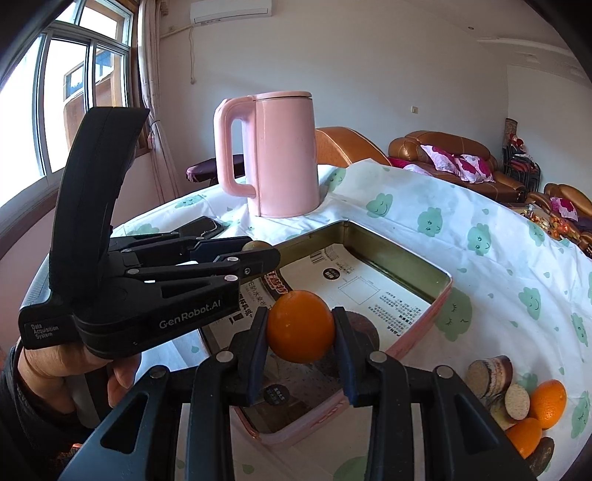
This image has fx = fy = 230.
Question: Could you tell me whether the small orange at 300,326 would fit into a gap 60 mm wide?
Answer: yes

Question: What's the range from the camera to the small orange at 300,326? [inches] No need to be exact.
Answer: 4 in

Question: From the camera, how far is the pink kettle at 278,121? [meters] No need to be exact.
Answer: 0.30 m

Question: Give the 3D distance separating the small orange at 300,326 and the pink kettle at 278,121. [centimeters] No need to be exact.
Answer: 31 cm

